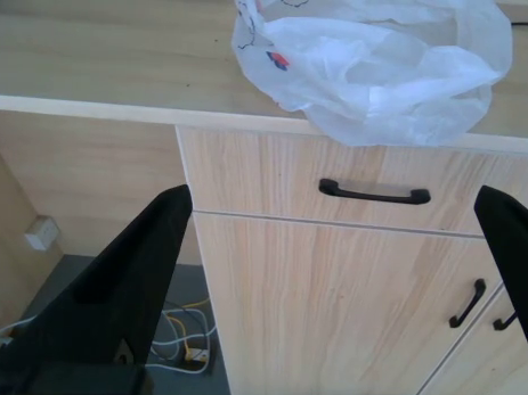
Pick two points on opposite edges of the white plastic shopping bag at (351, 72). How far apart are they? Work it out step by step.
Physical span: about 23.6 cm
Edges: (244, 72), (505, 72)
Span in pixels = 505 - 244 = 261 px
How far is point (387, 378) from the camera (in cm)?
79.6
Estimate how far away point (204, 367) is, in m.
1.081
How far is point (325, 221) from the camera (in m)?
0.476
